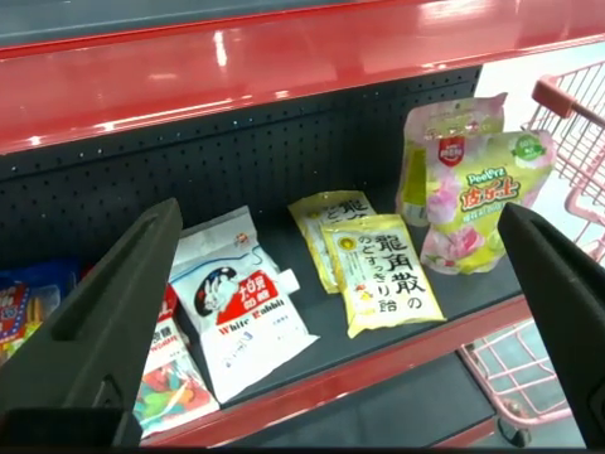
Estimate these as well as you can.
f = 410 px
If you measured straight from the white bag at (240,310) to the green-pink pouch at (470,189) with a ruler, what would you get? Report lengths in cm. ~33.0 cm
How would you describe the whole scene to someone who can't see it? A dark shelf with glossy red edges and a perforated black back panel holds a row of packaged sweets, including a White Rabbit bag, yellow packets with Japanese writing and green-and-pink pouches. Pink wire carts or baskets stand on the right side. Two black gripper fingers reach in from the left and right edges of the view.
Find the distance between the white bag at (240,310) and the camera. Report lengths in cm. ~51.3 cm
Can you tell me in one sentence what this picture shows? It shows bags of candy and snacks on a dark store-style shelf with red edges, seen between the black fingers of a gripper.
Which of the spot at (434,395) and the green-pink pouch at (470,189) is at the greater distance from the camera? The spot at (434,395)
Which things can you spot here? Several candy bags and pouches, a dark shelf with red edges, a perforated back panel, pink wire carts or baskets, and two black gripper fingers.
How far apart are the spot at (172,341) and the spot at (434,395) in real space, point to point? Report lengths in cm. ~62.9 cm
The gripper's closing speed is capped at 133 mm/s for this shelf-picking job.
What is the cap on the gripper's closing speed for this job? The closing speed is capped at 133 mm/s.
